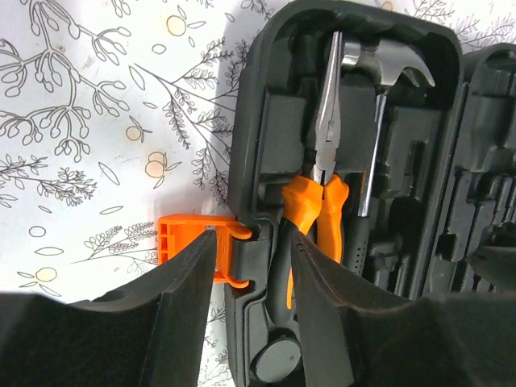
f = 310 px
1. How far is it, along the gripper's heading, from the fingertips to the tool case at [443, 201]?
2.4 inches or so.
